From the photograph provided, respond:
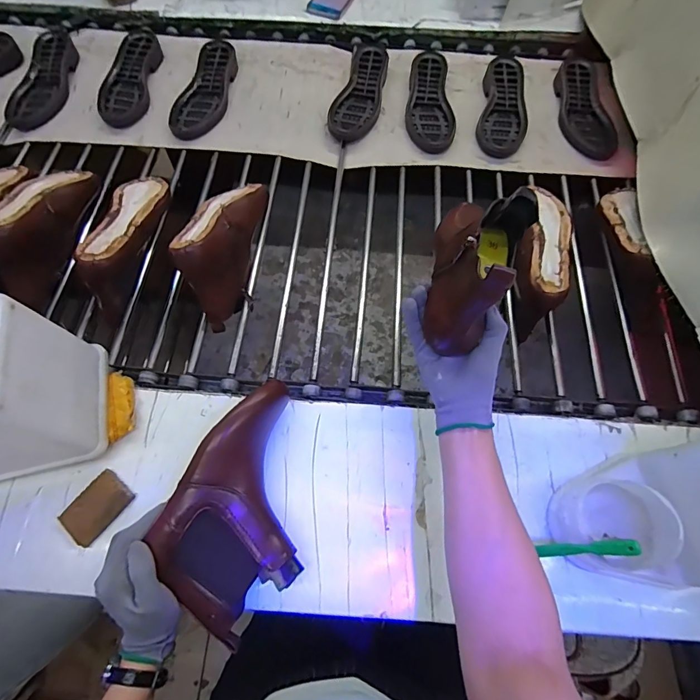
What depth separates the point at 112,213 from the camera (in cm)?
60.1

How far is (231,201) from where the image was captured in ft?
2.007

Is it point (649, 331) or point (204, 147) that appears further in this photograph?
point (204, 147)

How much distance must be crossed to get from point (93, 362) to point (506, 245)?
481mm

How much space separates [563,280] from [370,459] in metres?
0.369

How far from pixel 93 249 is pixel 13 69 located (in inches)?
24.22

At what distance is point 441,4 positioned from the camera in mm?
904

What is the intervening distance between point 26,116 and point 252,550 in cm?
90.2

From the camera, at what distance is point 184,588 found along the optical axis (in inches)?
15.58

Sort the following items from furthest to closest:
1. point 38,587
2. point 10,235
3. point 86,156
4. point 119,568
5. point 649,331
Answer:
point 86,156 > point 649,331 > point 10,235 > point 38,587 > point 119,568

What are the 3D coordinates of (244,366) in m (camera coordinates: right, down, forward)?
(-0.195, 0.030, 0.747)

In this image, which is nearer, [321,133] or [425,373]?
[425,373]

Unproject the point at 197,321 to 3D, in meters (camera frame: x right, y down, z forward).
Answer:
(-0.228, -0.042, 0.604)

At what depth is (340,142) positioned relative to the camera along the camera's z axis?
783mm

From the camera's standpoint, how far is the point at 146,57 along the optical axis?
82.5 centimetres

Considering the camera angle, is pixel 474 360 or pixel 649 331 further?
pixel 649 331

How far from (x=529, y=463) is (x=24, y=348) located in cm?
55.7

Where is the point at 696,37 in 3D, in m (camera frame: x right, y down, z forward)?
(0.499, -0.450, 0.604)

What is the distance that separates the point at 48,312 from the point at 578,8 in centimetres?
123.6

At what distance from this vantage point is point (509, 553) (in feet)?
1.146

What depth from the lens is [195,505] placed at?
41.3cm

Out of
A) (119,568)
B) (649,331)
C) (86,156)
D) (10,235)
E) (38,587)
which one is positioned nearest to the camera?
(119,568)

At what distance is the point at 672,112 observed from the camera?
0.627m
